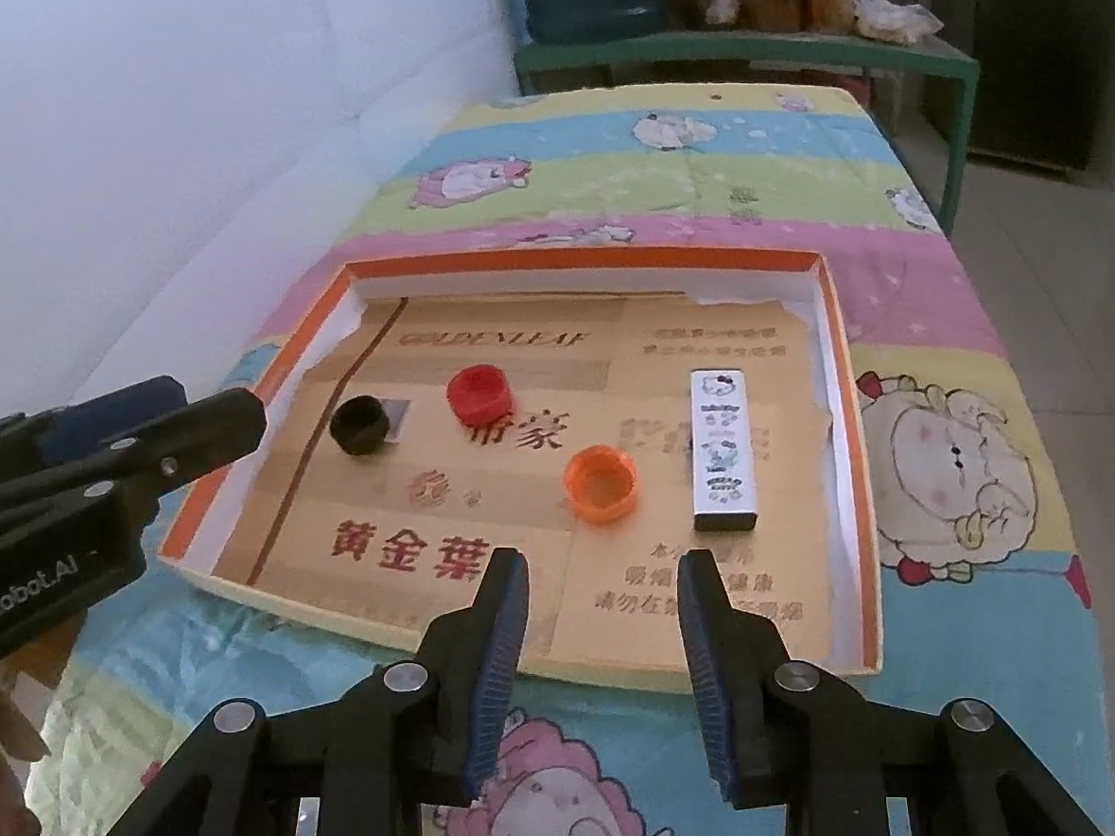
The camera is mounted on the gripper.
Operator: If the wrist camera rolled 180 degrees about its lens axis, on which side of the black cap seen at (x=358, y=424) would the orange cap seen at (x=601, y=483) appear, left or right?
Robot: left
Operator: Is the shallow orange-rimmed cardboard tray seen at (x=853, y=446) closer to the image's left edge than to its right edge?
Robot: no
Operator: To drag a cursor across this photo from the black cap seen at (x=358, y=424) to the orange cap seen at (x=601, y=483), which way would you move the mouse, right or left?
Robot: right
